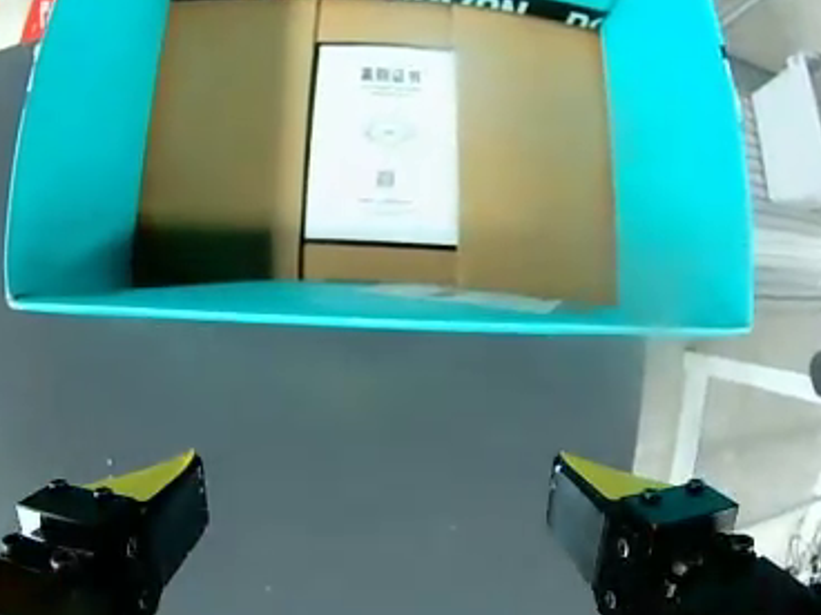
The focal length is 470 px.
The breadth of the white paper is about 11.1 centimetres.
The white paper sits 34.5 centimetres from the camera.
